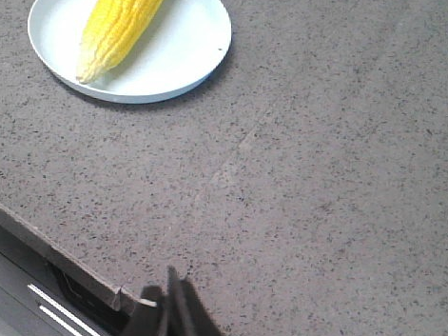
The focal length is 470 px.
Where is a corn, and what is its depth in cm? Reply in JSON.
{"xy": [129, 2], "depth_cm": 39.6}
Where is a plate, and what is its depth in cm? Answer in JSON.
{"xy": [185, 43], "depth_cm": 44.4}
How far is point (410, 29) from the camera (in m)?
0.48
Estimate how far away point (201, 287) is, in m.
0.32
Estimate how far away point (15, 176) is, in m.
0.35
